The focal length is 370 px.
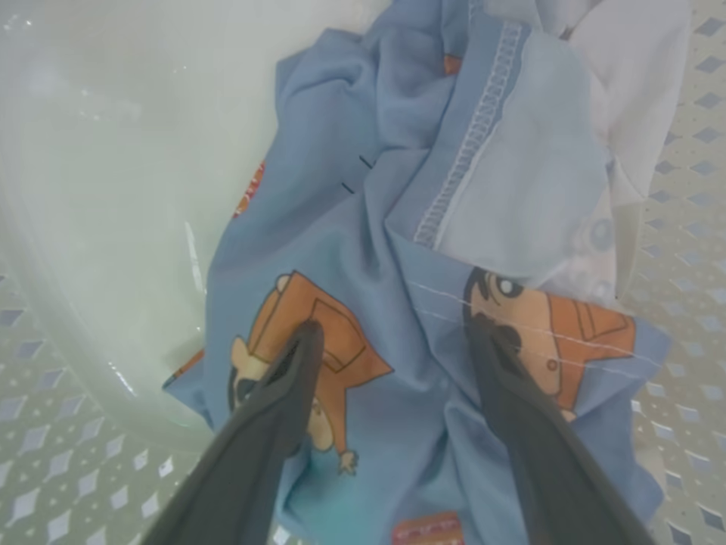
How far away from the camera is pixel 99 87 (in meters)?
0.107

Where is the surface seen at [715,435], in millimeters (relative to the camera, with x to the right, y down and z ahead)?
(118, 56, 109)

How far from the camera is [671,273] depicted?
0.408ft

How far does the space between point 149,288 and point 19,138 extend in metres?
0.058

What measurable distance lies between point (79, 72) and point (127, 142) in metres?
0.021

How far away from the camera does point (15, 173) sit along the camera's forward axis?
11.6 centimetres

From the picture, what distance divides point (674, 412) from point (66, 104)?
0.222m

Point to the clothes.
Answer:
[377,226]

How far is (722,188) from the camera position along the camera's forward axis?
0.104m

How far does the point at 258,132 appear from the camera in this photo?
0.118 m

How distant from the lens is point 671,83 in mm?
104

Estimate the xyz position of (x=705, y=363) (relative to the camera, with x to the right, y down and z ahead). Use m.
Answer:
(0.122, 0.033, 0.117)

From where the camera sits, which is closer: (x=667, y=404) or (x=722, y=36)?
(x=722, y=36)

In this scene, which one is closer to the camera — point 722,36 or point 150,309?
point 722,36

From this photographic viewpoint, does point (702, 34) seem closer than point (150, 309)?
Yes

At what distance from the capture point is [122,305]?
0.140 meters

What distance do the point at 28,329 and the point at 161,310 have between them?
0.042 metres

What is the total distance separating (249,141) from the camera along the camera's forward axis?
119mm
